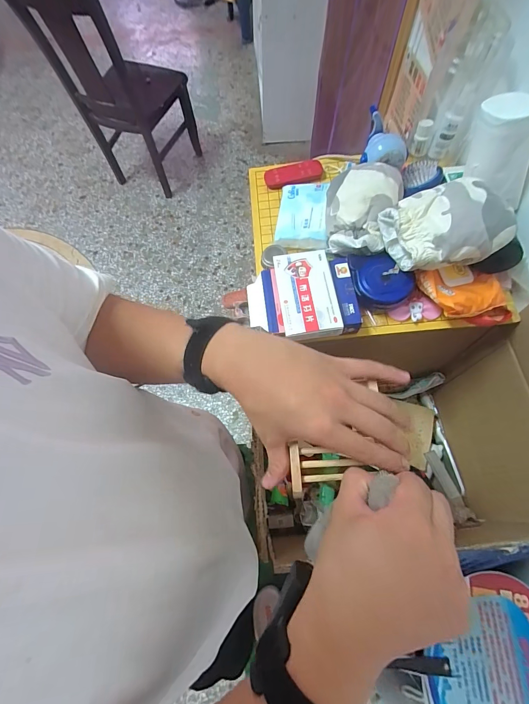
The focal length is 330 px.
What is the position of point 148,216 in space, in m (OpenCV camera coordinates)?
(-0.595, -0.704, 1.701)

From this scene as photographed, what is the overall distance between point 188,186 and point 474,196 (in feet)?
5.555

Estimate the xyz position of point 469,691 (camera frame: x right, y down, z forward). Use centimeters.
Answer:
(25.7, 42.3, 41.6)

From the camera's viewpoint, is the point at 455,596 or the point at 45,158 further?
the point at 45,158

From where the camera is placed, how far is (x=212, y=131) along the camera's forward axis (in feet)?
6.297

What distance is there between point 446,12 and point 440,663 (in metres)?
1.036

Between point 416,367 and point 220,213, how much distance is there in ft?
4.443

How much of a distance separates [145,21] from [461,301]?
2.746 metres

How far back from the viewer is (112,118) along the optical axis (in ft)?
4.269

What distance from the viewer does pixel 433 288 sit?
45.9cm

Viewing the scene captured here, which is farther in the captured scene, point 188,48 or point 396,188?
point 188,48

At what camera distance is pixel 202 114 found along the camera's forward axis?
2.099 m

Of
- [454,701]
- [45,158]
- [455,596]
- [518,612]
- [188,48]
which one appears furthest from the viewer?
[188,48]

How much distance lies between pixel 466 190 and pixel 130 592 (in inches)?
20.92

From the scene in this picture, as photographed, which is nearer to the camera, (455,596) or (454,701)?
(455,596)

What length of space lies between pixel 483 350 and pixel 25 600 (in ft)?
2.100

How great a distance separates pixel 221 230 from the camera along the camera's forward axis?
5.416ft

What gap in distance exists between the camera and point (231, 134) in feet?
5.613

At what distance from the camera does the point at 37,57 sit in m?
1.875

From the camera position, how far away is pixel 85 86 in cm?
119.1

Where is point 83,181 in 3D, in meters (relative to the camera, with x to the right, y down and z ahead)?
(-0.965, -0.912, 1.754)

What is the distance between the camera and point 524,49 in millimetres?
424

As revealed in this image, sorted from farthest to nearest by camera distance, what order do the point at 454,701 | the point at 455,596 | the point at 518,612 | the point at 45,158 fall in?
the point at 45,158
the point at 518,612
the point at 454,701
the point at 455,596
